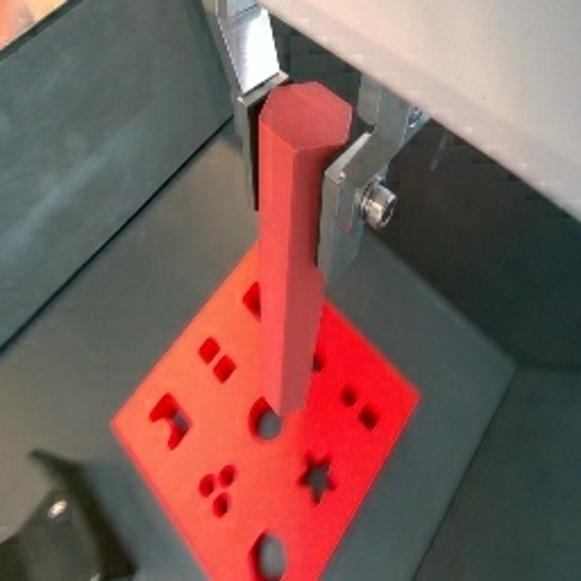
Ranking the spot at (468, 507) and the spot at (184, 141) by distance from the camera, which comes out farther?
Farther: the spot at (184, 141)
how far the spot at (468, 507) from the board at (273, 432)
~0.207 m
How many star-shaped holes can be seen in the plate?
There is one star-shaped hole.
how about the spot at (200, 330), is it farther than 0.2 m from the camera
Yes
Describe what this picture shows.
A metal gripper holds a long red hexagonal peg above a red plate with variously shaped holes, which lies on a dark grey surface.
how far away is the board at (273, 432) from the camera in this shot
It's about 0.393 m away.
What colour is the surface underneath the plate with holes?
The surface is dark grey.
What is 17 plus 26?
17 plus 26 is 43.
